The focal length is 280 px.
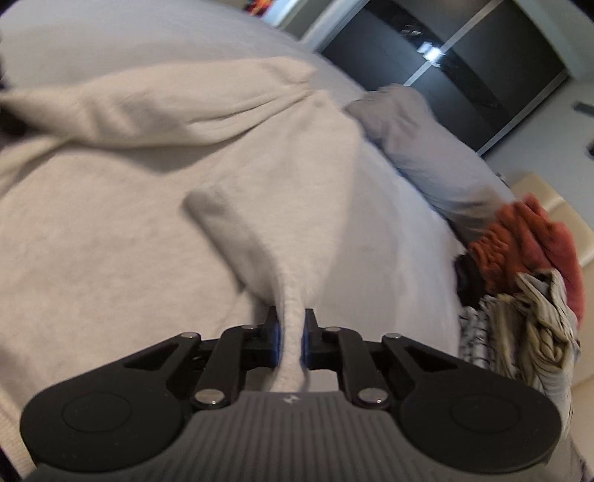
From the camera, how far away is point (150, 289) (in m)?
0.15

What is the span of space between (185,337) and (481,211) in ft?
2.54

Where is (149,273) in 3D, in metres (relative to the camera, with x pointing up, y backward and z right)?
(-0.015, -0.154, -0.089)

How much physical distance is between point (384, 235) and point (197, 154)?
0.893 feet

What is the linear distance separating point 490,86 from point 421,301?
2426 millimetres

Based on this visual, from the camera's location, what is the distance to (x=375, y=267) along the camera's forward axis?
0.32 m

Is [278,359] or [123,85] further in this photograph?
[123,85]

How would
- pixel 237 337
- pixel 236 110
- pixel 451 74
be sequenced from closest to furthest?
pixel 237 337
pixel 236 110
pixel 451 74

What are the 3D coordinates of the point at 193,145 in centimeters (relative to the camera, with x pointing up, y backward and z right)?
(9.0, -21.7, -8.7)

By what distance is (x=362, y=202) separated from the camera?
1.304ft

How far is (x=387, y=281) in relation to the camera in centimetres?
32.0

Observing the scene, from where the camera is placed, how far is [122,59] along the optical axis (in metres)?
0.25

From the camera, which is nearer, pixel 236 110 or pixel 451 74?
pixel 236 110

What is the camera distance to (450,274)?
48.3 cm

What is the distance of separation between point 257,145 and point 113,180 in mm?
128

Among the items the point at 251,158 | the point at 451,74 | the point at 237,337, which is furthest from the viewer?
the point at 451,74

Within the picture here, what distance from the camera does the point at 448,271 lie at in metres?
0.49

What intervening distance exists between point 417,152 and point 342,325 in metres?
0.57

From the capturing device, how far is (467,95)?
68.36 inches

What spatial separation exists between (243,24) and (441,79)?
6.034 feet

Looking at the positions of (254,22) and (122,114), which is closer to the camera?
(122,114)

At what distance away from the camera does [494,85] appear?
1575 mm

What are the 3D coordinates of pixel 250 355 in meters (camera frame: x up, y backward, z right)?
(-0.036, -0.089, -0.015)
